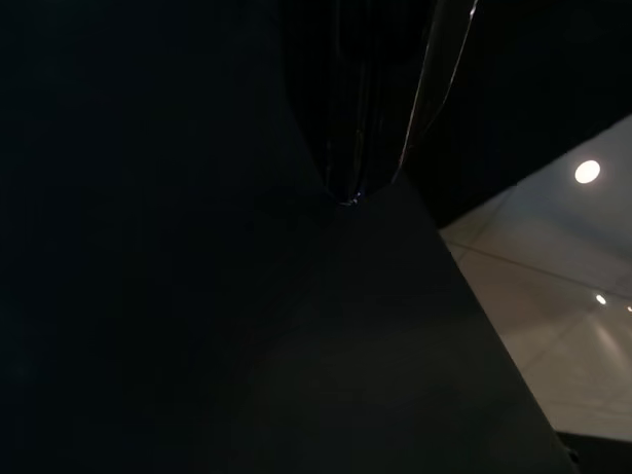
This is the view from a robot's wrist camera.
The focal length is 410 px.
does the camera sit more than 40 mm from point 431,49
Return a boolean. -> True
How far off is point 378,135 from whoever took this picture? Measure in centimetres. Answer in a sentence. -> Point 378,135 is at a depth of 7.7 cm.
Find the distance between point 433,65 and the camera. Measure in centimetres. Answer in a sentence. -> In camera coordinates, point 433,65 has a depth of 6.7 cm.
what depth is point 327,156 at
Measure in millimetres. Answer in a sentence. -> Point 327,156 is at a depth of 84 mm.
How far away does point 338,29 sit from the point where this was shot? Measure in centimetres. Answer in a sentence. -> The distance between the lens and point 338,29 is 6.3 cm.
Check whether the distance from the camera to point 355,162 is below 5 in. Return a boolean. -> True
